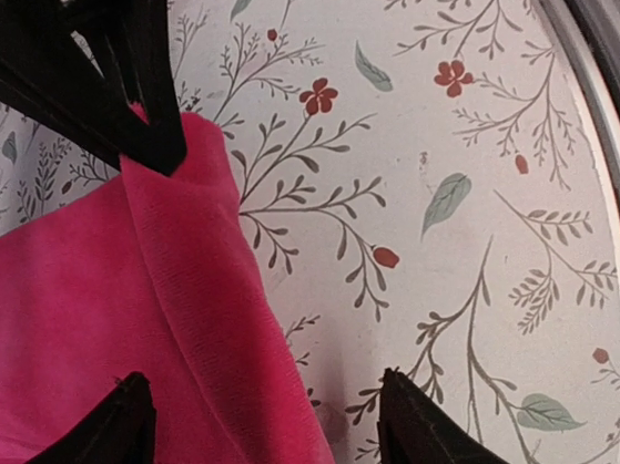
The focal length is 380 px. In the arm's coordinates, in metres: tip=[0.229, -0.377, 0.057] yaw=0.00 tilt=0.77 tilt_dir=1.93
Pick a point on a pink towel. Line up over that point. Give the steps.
Pink towel: at (136, 278)
Where the gripper would land: (309, 362)
Error right in the image: about -0.075 m
Error up in the image: about 0.034 m
Image right, in the arm's axes = (cos(yaw), sin(yaw)) = (cos(0.00), sin(0.00)) = (1.000, 0.000)
Image up, in the arm's axes = (-sin(yaw), cos(yaw)) = (0.000, 1.000)
Move = error right * image right + error up * image up = -0.075 * (1.000, 0.000) + 0.034 * (0.000, 1.000) = (-0.075, 0.034) m
Target = tip + move = (0.229, -0.377) + (-0.075, 0.034) = (0.154, -0.343) m
Distance to move = sqrt((-0.075)^2 + 0.034^2) = 0.082 m
Lined up before moving (within 0.02 m)? 0.082 >= 0.02, so no
